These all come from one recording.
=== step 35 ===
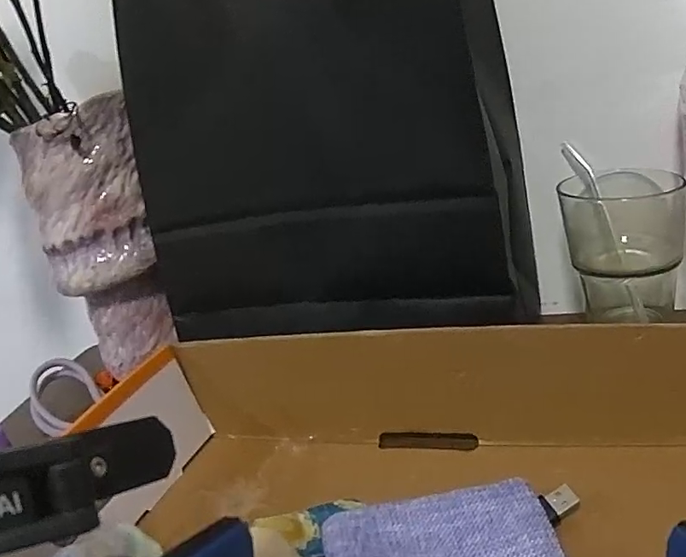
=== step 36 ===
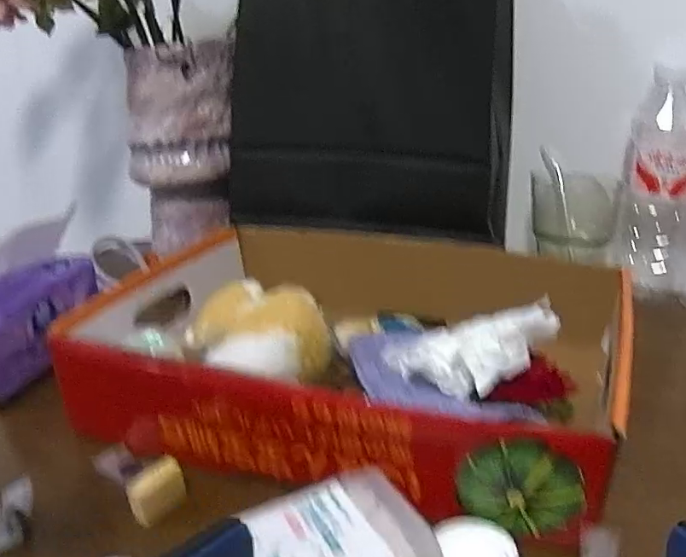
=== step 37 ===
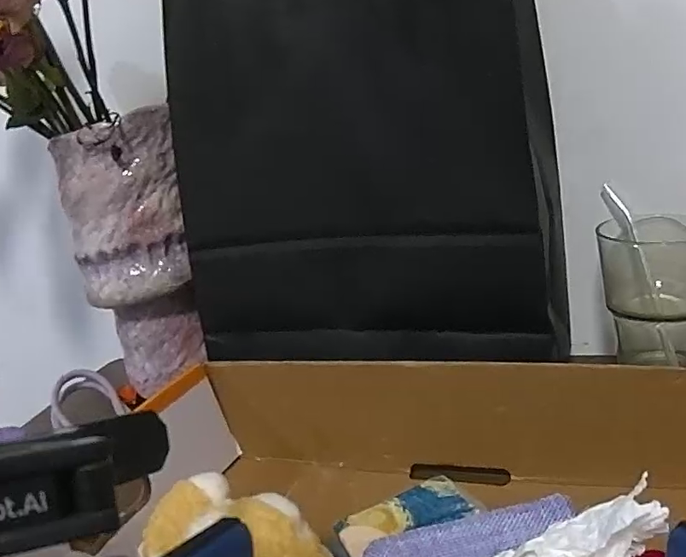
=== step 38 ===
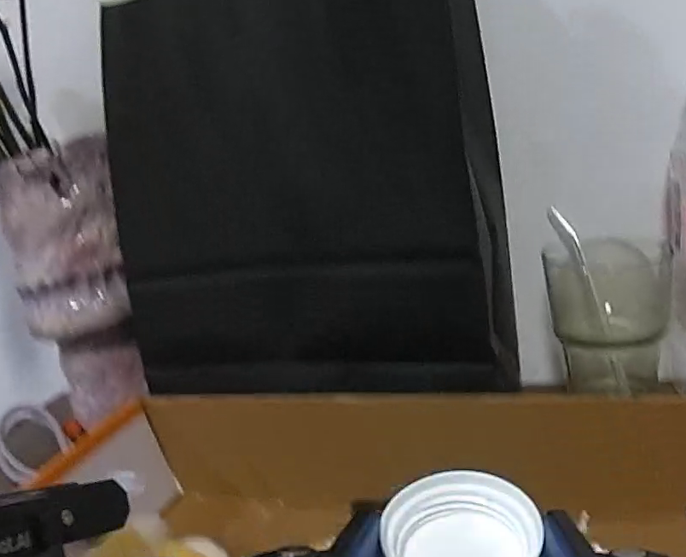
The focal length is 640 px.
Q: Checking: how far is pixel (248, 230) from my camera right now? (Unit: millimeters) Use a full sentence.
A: Pixel (248, 230) lies at roughly 397 mm from the camera.
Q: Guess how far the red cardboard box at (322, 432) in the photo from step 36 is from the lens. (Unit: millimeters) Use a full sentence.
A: The depth of the red cardboard box at (322, 432) in the photo from step 36 is 292 mm.
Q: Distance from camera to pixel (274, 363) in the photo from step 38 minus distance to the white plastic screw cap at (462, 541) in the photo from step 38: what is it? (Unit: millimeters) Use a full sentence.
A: The extra depth of pixel (274, 363) in the photo from step 38 over the white plastic screw cap at (462, 541) in the photo from step 38 is 287 mm.
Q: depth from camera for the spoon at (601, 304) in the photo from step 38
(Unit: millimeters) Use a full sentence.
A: From where the picture was taken, the spoon at (601, 304) in the photo from step 38 is about 388 mm away.
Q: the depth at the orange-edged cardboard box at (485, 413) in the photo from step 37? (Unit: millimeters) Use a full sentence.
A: The estimated depth of the orange-edged cardboard box at (485, 413) in the photo from step 37 from the camera is 324 mm.
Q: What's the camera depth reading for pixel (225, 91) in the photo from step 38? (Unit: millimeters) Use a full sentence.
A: The scene depth at pixel (225, 91) in the photo from step 38 is 384 mm.
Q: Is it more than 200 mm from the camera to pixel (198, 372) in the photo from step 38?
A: yes
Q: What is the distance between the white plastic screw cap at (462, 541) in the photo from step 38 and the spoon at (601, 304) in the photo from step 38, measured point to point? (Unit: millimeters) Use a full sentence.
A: distance from the white plastic screw cap at (462, 541) in the photo from step 38 to the spoon at (601, 304) in the photo from step 38 is roughly 299 mm
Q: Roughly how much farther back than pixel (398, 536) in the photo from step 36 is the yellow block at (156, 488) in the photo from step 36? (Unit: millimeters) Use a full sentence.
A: The depth offset of the yellow block at (156, 488) in the photo from step 36 relative to pixel (398, 536) in the photo from step 36 is 78 mm.
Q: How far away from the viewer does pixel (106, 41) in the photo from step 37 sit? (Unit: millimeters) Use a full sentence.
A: In camera coordinates, pixel (106, 41) in the photo from step 37 has a depth of 583 mm.
